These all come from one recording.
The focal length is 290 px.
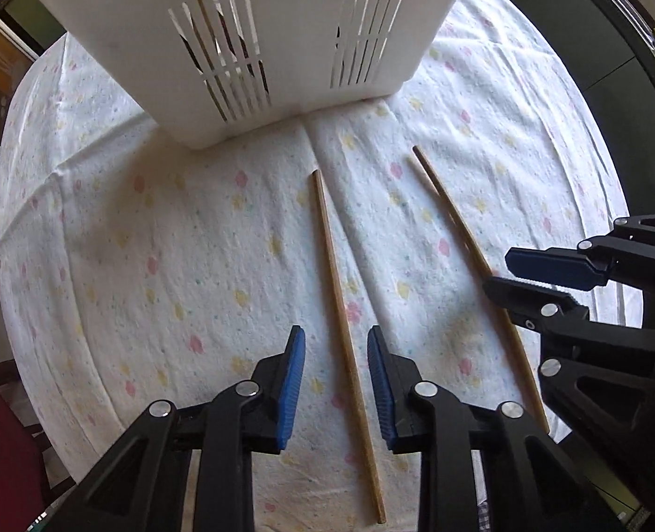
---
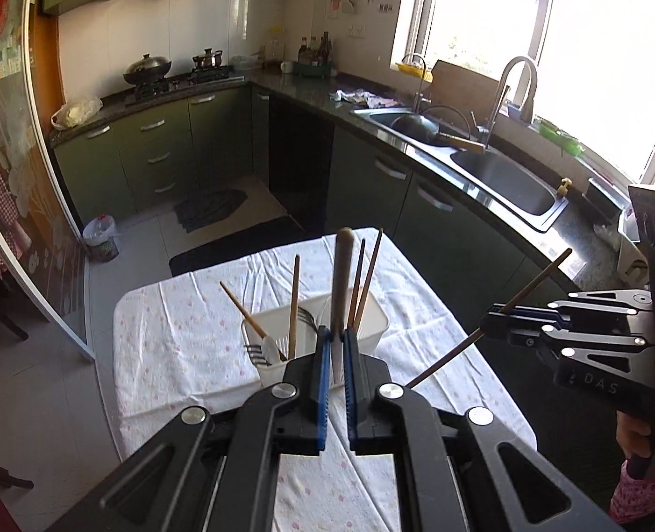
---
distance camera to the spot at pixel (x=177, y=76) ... 151.9 centimeters.
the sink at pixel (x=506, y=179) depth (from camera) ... 90.0 centimeters.
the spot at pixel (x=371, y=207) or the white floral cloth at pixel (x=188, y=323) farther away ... The spot at pixel (x=371, y=207).
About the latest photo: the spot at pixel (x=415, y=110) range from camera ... 111.2 centimeters.
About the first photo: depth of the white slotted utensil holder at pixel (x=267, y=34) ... 7.4 centimeters.
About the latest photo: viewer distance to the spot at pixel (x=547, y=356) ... 11.7 centimeters.
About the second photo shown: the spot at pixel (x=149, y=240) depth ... 155.7 centimeters.
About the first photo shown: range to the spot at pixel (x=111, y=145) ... 13.7 centimeters.
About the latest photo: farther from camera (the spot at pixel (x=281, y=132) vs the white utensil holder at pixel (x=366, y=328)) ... The spot at pixel (x=281, y=132).
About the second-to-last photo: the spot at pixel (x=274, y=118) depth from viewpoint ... 13.7 centimeters.
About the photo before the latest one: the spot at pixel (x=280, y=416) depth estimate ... 7.0 centimeters.
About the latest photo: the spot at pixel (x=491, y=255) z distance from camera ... 66.1 centimeters.
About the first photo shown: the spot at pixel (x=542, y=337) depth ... 8.6 centimeters.
